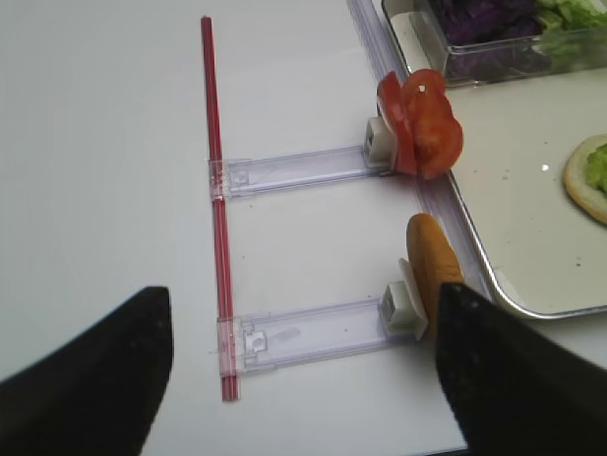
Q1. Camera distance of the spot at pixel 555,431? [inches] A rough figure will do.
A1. 3 in.

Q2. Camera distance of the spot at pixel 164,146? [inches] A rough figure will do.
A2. 16 in.

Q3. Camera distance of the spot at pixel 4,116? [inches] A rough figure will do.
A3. 17 in.

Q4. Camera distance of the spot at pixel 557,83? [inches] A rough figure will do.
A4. 16 in.

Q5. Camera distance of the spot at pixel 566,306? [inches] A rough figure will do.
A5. 13 in.

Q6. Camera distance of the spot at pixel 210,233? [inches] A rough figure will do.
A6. 14 in.

